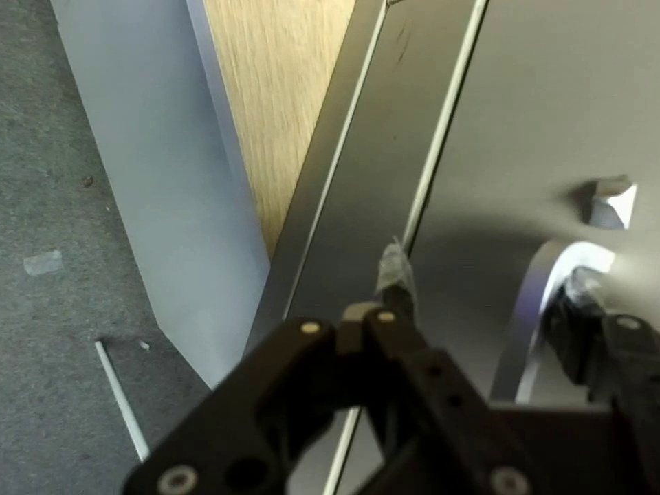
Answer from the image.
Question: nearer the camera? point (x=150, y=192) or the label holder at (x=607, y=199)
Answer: the label holder at (x=607, y=199)

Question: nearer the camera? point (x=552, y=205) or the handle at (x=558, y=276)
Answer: the handle at (x=558, y=276)

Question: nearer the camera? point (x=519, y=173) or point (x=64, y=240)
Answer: point (x=519, y=173)

